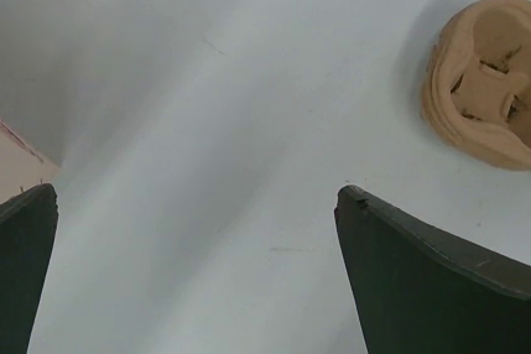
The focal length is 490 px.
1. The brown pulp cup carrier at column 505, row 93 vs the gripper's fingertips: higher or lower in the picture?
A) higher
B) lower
A
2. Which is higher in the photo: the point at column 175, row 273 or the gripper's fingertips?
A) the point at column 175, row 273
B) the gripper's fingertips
B
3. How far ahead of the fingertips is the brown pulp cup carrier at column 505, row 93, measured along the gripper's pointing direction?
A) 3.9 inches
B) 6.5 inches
B
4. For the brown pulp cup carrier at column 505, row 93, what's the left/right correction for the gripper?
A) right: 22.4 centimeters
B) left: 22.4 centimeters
A
